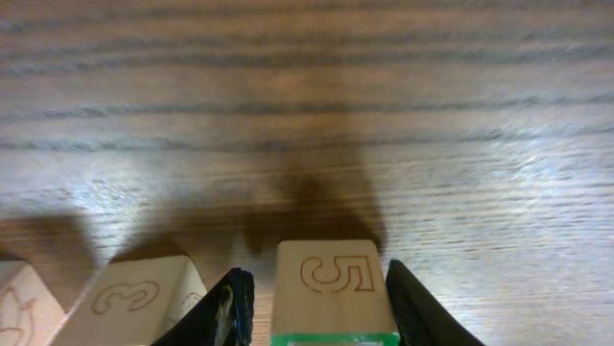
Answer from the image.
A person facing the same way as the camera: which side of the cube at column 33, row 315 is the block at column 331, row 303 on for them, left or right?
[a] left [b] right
[b]
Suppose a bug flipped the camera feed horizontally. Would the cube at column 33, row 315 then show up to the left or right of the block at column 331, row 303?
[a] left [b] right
[b]
